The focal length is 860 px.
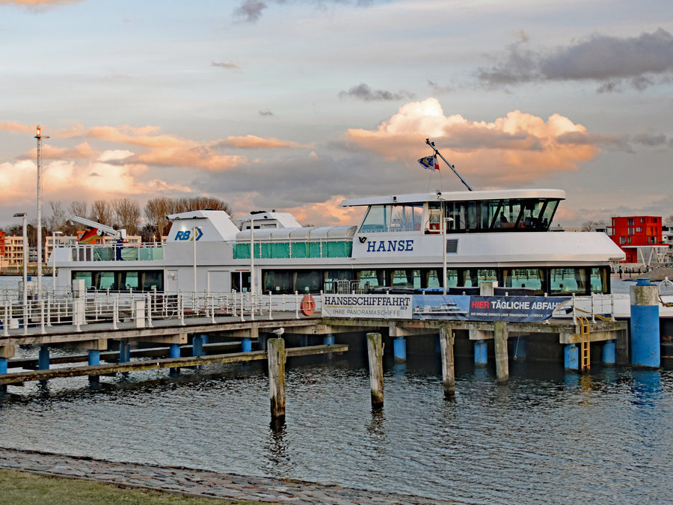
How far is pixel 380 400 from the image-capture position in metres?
27.6

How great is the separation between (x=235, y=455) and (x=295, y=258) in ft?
67.5

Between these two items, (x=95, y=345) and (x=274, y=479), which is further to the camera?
(x=95, y=345)

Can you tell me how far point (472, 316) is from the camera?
33215 mm

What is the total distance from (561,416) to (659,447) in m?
3.91

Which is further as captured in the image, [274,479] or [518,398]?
[518,398]

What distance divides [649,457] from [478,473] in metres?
4.85

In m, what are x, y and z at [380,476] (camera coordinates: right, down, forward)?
(1.05, 5.30, 20.38)

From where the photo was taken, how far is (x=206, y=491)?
1547 cm

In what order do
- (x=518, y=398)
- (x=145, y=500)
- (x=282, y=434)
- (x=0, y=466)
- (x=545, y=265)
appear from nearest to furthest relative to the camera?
(x=145, y=500) → (x=0, y=466) → (x=282, y=434) → (x=518, y=398) → (x=545, y=265)

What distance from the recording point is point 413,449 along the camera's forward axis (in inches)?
900

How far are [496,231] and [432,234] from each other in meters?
2.80

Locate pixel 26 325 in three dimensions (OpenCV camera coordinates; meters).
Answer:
(-10.50, 2.48, 28.70)

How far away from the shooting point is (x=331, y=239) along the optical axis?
41.2 meters

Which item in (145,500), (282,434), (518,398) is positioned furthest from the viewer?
(518,398)

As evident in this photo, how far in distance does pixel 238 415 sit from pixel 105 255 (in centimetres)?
2553

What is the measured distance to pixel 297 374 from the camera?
3531 centimetres

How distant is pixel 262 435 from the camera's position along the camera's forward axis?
24.5 m

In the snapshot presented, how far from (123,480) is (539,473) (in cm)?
998

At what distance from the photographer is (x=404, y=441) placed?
77.9 ft

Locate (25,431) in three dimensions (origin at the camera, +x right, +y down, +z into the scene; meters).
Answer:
(-9.10, 5.24, 24.82)

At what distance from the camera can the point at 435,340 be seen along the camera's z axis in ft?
123

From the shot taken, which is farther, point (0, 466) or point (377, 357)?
point (377, 357)
